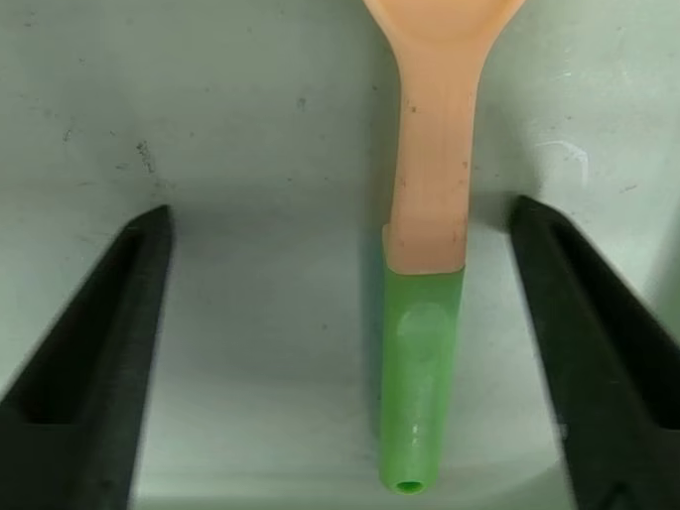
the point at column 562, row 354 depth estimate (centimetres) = 10.2
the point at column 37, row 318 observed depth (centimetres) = 13.6
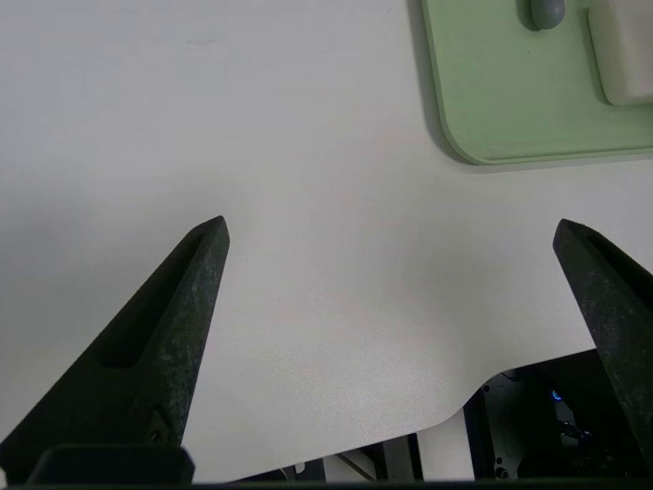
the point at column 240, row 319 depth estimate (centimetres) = 26.2
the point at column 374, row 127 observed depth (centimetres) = 29.1
